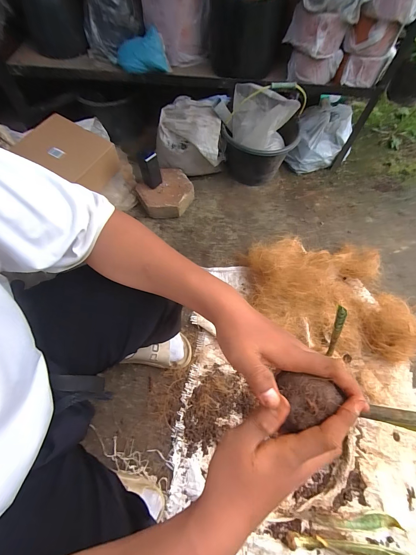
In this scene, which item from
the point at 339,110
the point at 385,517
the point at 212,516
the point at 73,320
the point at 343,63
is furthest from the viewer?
the point at 339,110

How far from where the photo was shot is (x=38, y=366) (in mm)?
372

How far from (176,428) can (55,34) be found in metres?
1.23

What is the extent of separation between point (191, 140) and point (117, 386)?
2.732ft

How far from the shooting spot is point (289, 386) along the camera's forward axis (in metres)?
0.24

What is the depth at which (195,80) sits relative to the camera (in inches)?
33.29

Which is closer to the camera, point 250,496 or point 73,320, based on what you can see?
point 250,496

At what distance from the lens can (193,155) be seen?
37.35 inches

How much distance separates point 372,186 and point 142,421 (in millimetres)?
1255

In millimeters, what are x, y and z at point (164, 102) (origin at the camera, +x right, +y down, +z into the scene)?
(-157, -626, 934)

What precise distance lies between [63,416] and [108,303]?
183 millimetres

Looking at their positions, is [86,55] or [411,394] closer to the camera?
[411,394]

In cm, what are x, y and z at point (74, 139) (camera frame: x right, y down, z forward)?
(-44.9, -46.5, 87.9)

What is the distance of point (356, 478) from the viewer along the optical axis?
2.168 feet

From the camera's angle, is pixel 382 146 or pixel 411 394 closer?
pixel 411 394

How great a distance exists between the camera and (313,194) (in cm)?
108.4

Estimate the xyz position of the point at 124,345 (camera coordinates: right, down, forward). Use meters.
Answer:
(-0.148, 0.120, 0.461)

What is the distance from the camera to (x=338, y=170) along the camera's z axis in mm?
1144

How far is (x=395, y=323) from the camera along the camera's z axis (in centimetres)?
74.4

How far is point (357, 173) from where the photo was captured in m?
1.15

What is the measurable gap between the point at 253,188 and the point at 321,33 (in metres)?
0.49

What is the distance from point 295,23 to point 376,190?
0.69 metres

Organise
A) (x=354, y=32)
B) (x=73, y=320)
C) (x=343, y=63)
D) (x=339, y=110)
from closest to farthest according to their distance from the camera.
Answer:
(x=73, y=320), (x=354, y=32), (x=343, y=63), (x=339, y=110)
